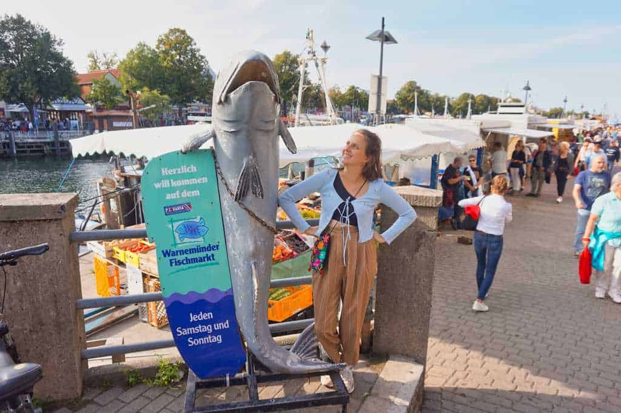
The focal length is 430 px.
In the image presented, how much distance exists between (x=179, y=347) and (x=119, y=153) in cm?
837

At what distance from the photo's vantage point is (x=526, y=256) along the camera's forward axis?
356 inches

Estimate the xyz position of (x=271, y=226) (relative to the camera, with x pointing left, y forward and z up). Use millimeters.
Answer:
(255, 2842, -133)

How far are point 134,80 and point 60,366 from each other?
59.4 metres

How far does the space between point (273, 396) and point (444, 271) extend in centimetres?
553

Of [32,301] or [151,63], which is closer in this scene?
[32,301]

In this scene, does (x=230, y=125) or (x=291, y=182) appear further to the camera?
(x=291, y=182)

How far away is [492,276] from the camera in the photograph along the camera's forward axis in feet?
19.8

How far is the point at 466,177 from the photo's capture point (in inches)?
418

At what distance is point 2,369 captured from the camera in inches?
91.5

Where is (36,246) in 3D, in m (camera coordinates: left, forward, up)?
(1.65, 2.58, -0.24)

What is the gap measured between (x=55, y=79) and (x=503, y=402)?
56946mm

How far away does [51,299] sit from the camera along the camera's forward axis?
9.58ft

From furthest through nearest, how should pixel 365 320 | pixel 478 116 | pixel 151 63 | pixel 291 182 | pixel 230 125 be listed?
1. pixel 151 63
2. pixel 478 116
3. pixel 291 182
4. pixel 365 320
5. pixel 230 125

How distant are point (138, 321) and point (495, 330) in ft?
19.6

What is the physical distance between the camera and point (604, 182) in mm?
7852

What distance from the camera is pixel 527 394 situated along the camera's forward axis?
13.3ft

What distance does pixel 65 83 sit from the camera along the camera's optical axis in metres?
49.7

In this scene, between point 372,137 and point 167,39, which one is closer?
point 372,137

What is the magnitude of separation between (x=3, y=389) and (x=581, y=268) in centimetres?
726

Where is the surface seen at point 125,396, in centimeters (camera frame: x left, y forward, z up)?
(135, 314, -140)

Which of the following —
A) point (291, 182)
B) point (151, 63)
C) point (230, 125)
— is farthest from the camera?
point (151, 63)

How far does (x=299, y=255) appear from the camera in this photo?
6574 mm
